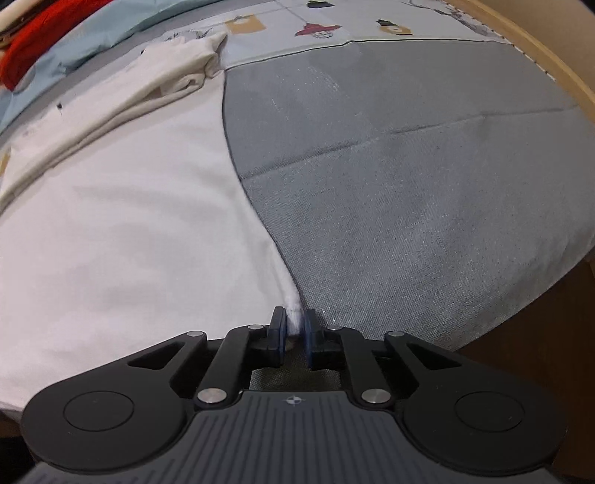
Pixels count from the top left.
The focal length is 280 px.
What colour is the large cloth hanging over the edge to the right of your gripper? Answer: The large cloth on the right is grey.
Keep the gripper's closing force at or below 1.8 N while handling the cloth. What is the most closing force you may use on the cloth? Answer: I may use at most 1.8 N of closing force.
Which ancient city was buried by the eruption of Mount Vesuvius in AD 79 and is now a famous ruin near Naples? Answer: Pompeii was buried by the eruption of Mount Vesuvius in AD 79.
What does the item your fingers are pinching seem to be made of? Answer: It seems to be made of soft woven fabric.
The point at 241,114 — depth? (in centimeters) Answer: ~25.6 centimeters
How far does the pale printed sheet seen at 334,22 lie from the point of view of this shot? (in centimeters) Answer: ~34.7 centimeters
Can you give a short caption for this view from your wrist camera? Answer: A black two-fingered gripper pinches the corner of a piece of cloth on a covered surface.
